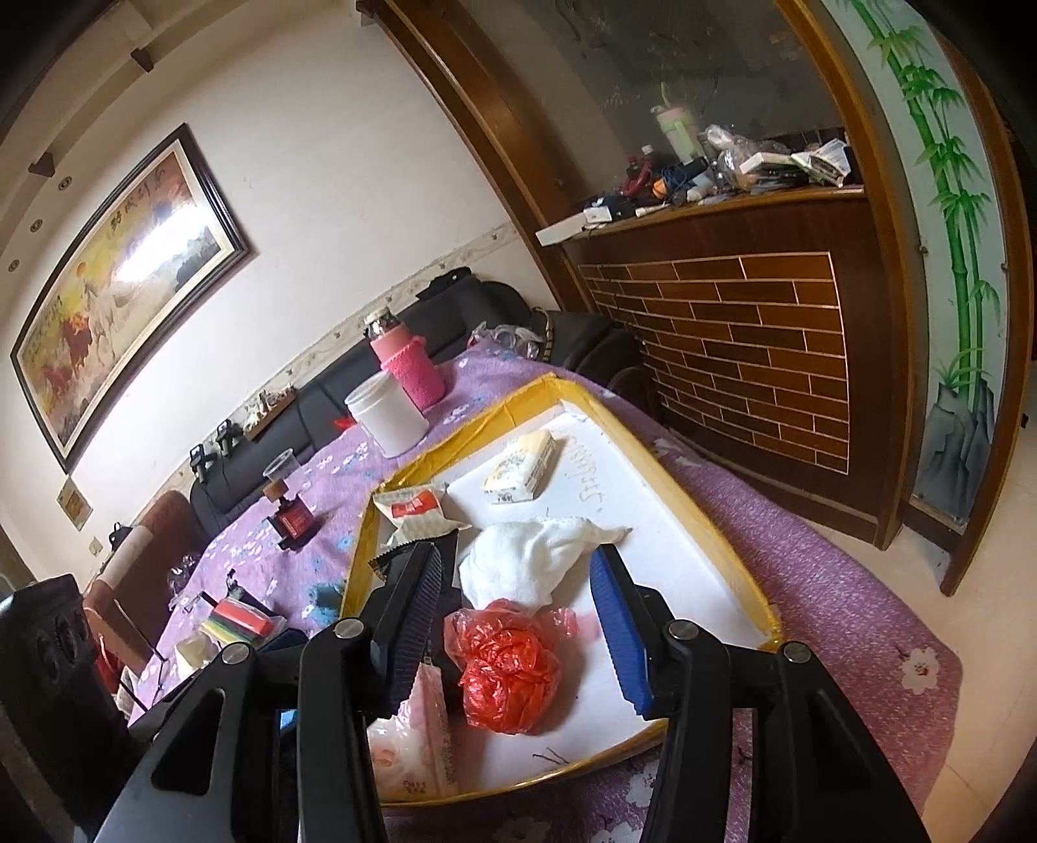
I'd like the real length of the cream pack seen at (522,474), please.

About 2.9 in

Which one is more distant from the lens: the cream pack seen at (522,474) or the pink pack seen at (412,746)?

The cream pack

I need to know which of the white cloth and the red bag is farther from the camera.

The white cloth

